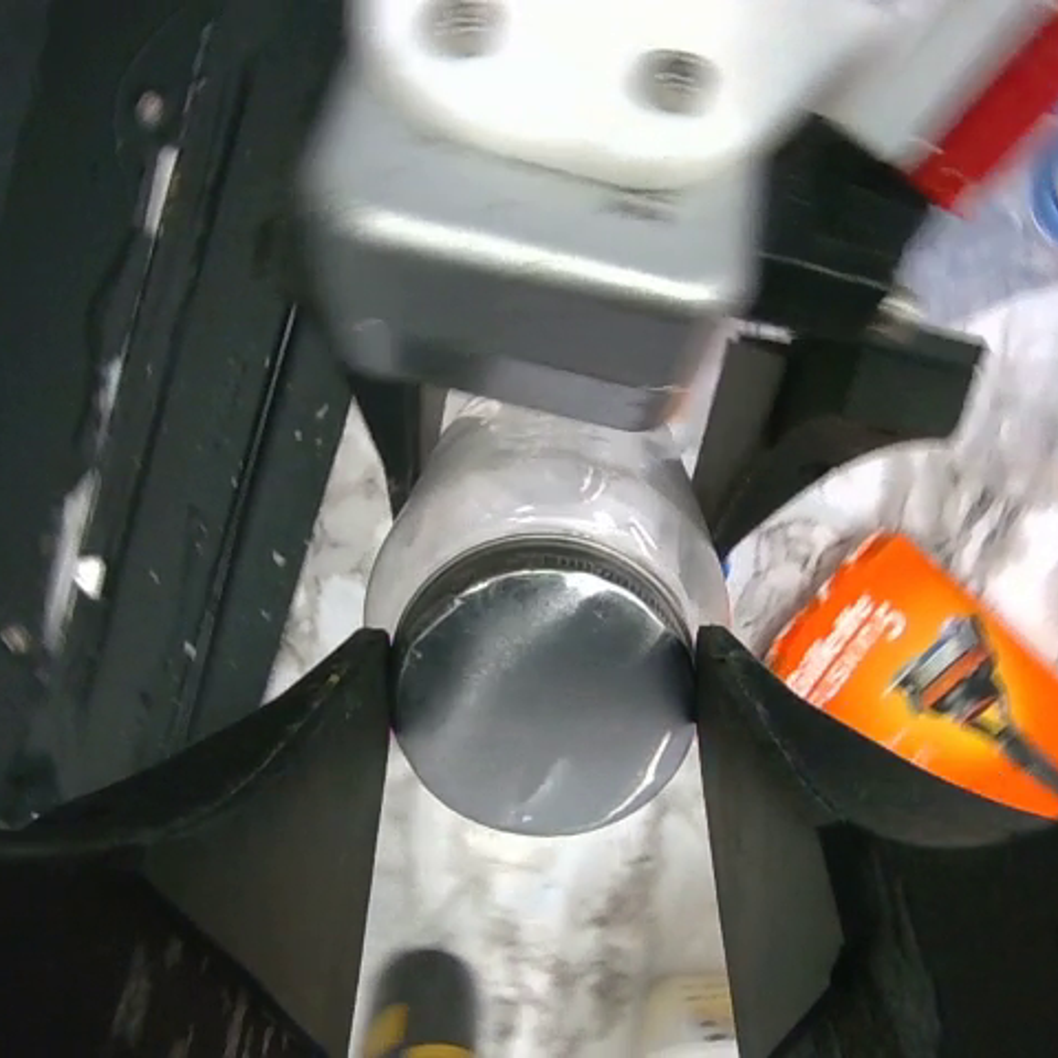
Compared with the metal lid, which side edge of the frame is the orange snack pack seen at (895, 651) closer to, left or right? Right
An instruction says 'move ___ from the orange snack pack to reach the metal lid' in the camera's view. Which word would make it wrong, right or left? Right
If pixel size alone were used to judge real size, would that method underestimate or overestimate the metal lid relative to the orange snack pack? Overestimate
